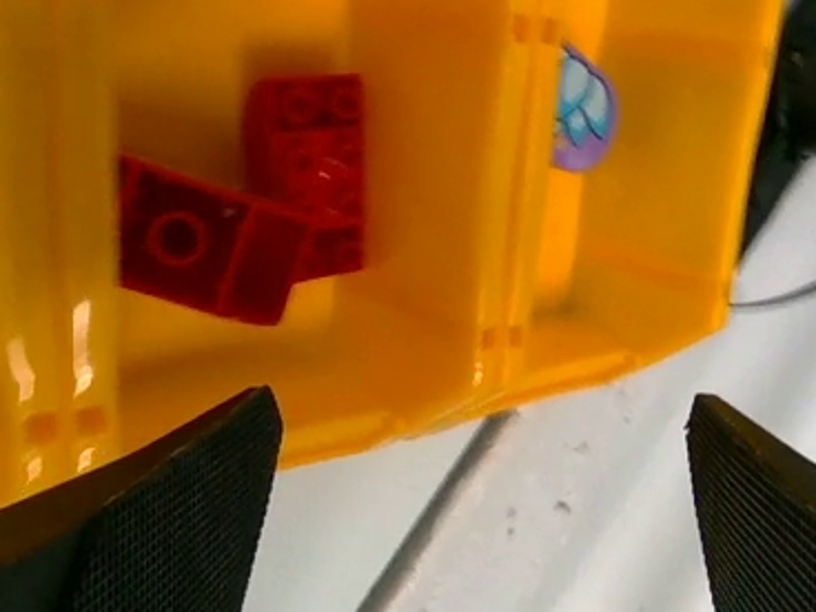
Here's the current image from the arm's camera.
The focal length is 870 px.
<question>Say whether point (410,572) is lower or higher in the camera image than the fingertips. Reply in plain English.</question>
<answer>Point (410,572) is lower in the camera image.</answer>
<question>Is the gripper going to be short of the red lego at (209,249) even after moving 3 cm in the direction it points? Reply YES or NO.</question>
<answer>YES.</answer>
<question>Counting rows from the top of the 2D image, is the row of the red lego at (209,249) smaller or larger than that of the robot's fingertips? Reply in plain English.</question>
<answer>The row number is smaller for the red lego at (209,249).</answer>
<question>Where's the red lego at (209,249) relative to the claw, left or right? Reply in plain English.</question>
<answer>Hmm, left.</answer>
